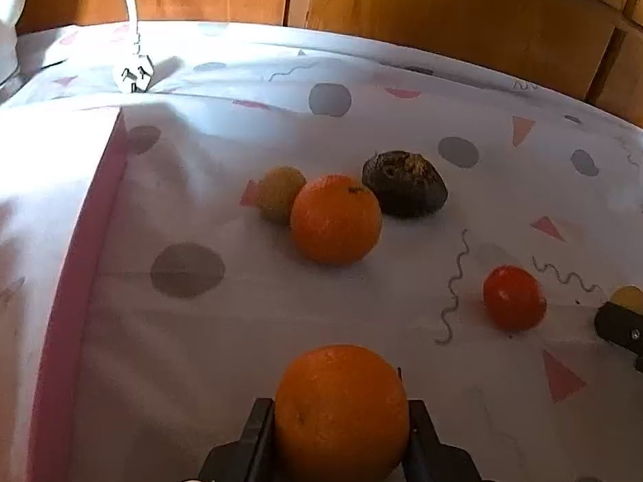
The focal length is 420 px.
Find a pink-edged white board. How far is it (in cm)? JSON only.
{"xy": [66, 315], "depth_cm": 11.4}
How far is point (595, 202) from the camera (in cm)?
29.4
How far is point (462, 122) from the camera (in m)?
0.30
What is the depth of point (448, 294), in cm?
18.7
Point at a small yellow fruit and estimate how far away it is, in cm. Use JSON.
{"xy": [281, 192], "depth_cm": 18.7}
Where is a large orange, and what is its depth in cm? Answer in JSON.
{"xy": [341, 419], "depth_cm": 9.7}
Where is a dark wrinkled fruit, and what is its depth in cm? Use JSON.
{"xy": [405, 183], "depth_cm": 21.0}
